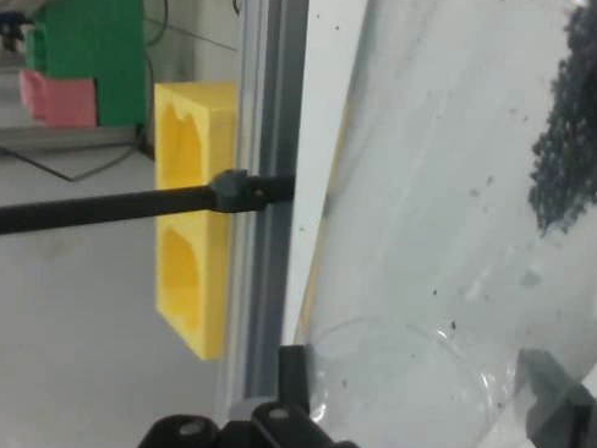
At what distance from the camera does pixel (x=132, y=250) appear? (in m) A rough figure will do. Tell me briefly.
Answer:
Maybe 1.8 metres.
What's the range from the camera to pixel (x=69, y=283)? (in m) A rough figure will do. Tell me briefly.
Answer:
Around 1.6 metres.
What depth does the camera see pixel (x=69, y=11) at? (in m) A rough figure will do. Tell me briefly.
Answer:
2.3 metres.
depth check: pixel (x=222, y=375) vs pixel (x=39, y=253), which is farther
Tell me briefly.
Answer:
Pixel (x=39, y=253), it's more distant.
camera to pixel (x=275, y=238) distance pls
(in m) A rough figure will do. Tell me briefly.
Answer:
0.8 metres from the camera.
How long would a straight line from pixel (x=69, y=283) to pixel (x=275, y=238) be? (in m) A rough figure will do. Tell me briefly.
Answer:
I'd say 0.9 metres.
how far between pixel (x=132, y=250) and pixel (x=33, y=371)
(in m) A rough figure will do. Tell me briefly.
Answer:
About 0.5 metres apart.
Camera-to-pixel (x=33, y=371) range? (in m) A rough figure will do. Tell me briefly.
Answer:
It's roughly 1.3 metres from the lens.
